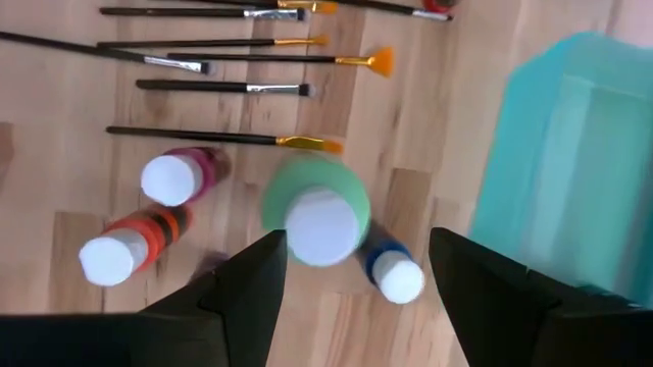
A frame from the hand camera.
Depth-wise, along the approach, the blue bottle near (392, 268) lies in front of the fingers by 2.7 inches.
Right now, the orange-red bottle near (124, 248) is 5.4 inches from the gripper tips.
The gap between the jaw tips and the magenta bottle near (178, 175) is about 4.5 inches.
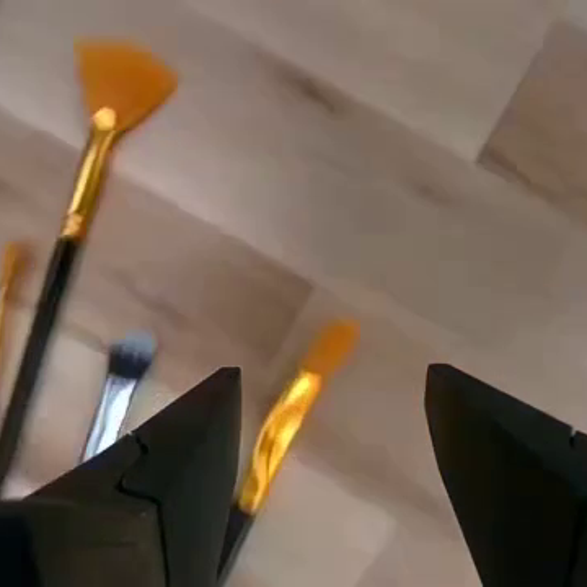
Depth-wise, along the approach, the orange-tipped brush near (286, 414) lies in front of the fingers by 0.7 inches.
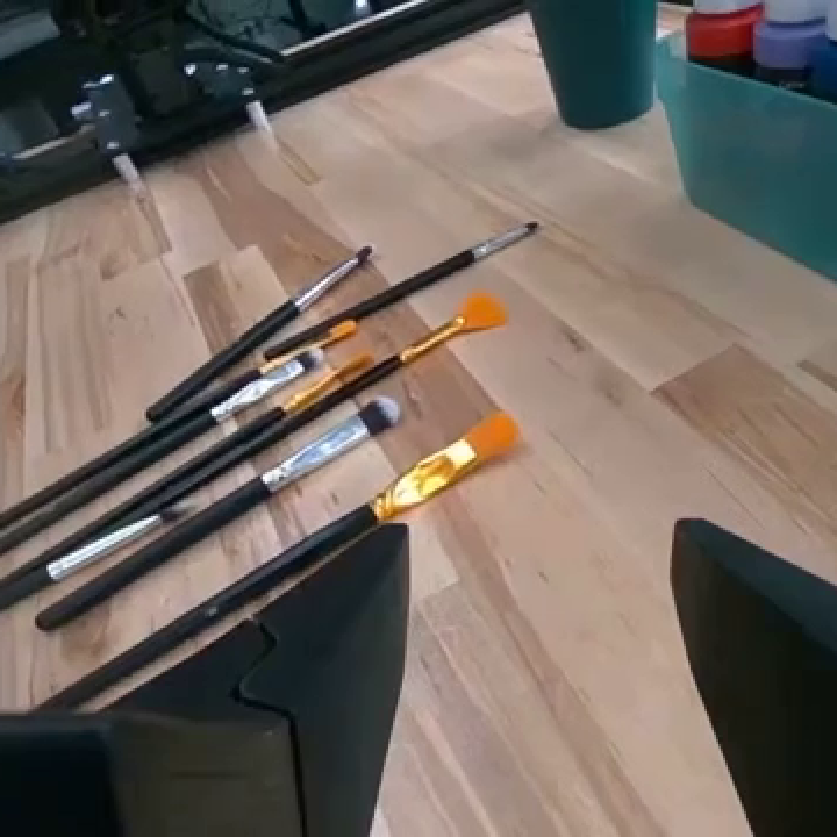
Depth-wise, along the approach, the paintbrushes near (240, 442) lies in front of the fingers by 6.7 inches.
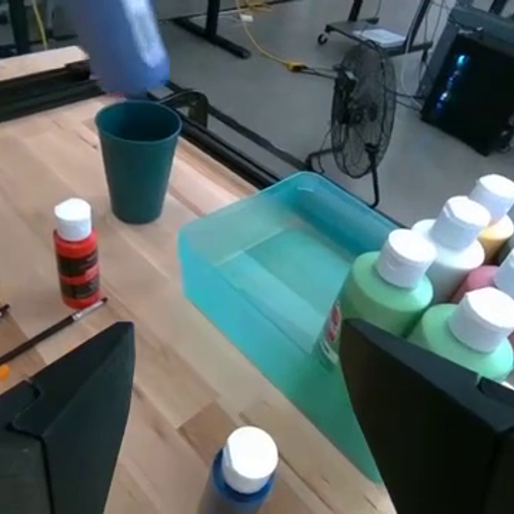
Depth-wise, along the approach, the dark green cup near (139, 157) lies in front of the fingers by 13.2 inches.
